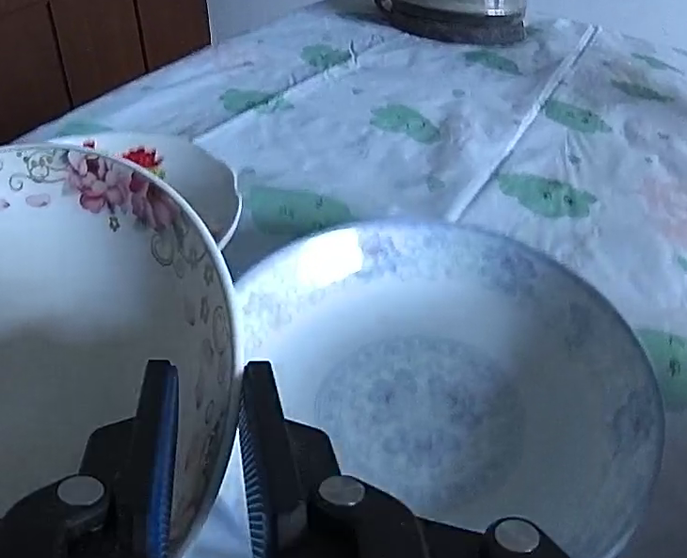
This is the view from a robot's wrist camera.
1. Which one is less deep in the scene, pixel (570,52) or the pale blue patterned plate near (457,371)?
1: pixel (570,52)
2: the pale blue patterned plate near (457,371)
2
2. In this image, which is closer: pixel (141,325) or pixel (300,377)?
1: pixel (300,377)
2: pixel (141,325)
2
3. How far off is pixel (216,19) from whoever took this picture?
1: 2368 millimetres
2: 314 millimetres
3: 1208 millimetres
4: 616 millimetres
1
4. Please give distance of pixel (638,529) from the pale blue patterned plate near (457,371).
1: 206 millimetres
2: 102 millimetres
3: 415 millimetres
2
